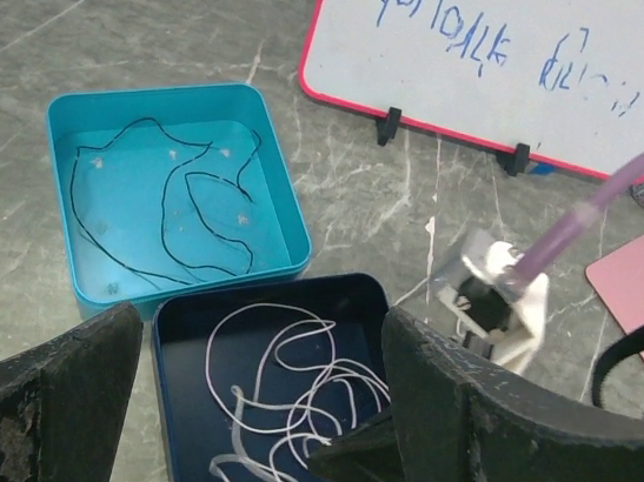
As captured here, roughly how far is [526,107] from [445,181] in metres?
0.112

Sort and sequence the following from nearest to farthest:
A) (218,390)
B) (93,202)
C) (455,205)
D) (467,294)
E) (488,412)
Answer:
(488,412), (467,294), (218,390), (93,202), (455,205)

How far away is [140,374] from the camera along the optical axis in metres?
0.380

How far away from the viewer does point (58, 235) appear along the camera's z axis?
1.324 feet

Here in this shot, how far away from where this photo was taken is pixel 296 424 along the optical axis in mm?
400

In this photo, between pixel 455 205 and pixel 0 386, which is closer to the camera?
pixel 0 386

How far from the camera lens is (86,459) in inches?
4.04

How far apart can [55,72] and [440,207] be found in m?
0.407

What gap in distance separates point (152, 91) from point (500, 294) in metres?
0.347

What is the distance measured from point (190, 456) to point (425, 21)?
1.463ft

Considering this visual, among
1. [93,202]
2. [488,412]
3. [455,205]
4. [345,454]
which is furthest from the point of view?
[455,205]

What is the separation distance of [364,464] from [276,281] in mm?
177

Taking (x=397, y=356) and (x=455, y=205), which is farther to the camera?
(x=455, y=205)

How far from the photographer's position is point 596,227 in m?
0.615

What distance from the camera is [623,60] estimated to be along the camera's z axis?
544mm

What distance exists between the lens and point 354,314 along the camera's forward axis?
0.460 m

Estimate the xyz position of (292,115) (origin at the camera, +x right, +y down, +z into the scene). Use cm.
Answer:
(-3.2, -13.1, 53.6)

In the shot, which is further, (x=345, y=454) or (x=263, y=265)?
(x=263, y=265)

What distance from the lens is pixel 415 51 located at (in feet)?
1.701

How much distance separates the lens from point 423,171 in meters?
0.563

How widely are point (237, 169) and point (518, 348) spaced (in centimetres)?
33.5

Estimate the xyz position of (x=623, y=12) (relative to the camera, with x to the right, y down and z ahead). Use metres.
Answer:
(0.293, -0.224, 0.523)

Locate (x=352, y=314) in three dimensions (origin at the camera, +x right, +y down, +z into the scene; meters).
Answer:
(0.027, 0.066, 0.460)
